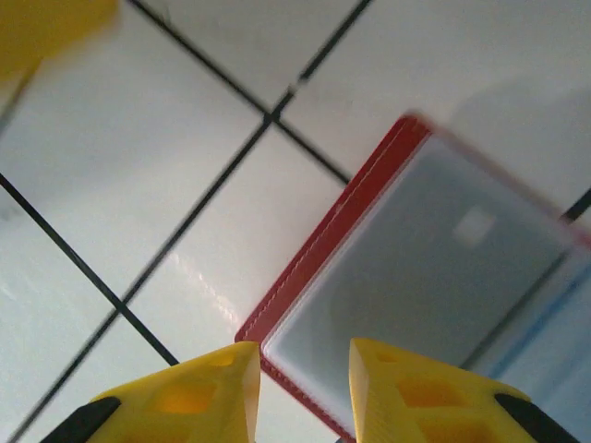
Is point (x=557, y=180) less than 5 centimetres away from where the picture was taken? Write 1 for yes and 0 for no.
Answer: 0
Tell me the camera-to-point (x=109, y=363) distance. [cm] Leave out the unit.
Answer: 15.3
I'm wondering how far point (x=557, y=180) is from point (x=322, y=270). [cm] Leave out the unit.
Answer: 8.1
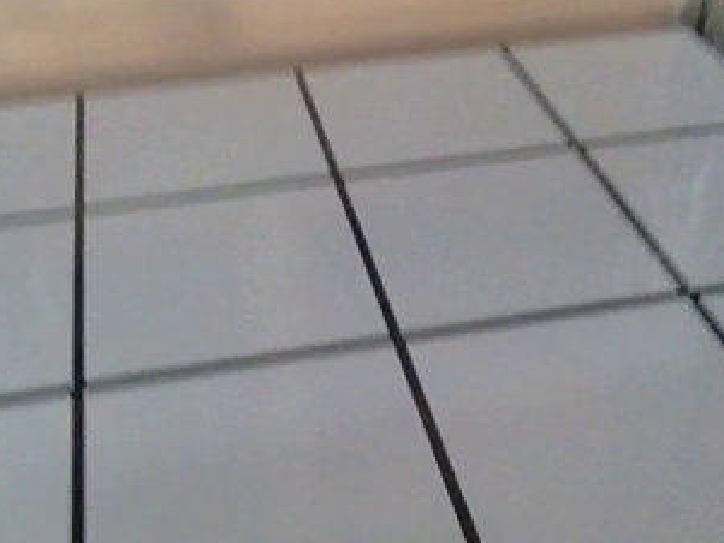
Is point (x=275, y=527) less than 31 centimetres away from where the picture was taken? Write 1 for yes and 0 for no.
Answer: 1
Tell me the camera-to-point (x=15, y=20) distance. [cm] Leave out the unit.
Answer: 45.0
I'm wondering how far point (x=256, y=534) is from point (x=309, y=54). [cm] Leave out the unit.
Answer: 30.5
